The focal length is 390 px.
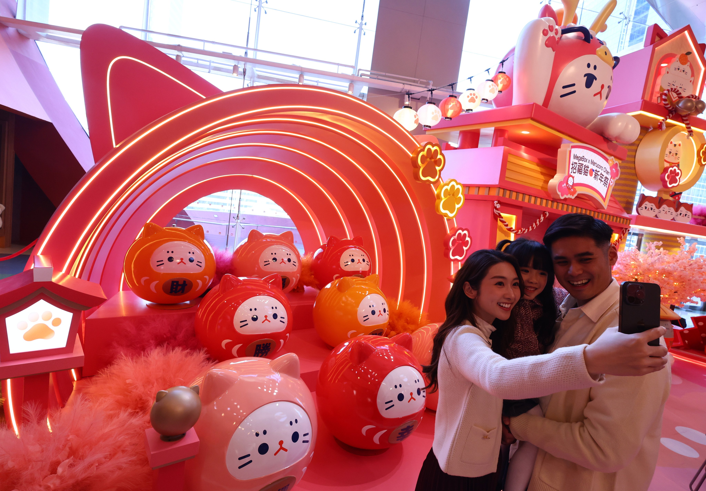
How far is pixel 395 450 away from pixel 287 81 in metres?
10.6

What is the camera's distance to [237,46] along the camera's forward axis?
9203 millimetres

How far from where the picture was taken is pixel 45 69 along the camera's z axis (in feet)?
30.5

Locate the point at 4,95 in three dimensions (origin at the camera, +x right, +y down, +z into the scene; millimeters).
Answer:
(-6848, -2944, 7617)

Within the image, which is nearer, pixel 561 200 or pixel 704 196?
pixel 561 200

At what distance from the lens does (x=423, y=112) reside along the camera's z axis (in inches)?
267

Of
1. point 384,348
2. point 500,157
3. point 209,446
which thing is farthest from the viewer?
point 500,157

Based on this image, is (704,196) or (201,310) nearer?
(201,310)

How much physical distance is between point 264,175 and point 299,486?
4928 millimetres

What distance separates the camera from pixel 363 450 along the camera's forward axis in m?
3.12

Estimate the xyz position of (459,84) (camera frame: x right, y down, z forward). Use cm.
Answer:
(315, -477, 1146)

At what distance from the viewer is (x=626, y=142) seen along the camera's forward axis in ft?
23.9

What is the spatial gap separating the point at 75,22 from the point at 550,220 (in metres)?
11.2

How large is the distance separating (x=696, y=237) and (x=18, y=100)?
1859cm

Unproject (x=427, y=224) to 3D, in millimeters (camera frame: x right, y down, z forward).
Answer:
(1013, -291, 5277)

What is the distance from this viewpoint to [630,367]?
0.97 metres

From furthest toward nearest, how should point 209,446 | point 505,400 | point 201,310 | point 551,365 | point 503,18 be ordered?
point 503,18 > point 201,310 > point 209,446 > point 505,400 > point 551,365

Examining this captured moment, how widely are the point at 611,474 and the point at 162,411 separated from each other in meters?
1.82

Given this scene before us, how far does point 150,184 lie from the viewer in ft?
14.6

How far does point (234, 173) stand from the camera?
20.5 feet

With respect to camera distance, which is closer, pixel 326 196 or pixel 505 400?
pixel 505 400

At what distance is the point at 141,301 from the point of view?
434 cm

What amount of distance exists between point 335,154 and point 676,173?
8644 mm
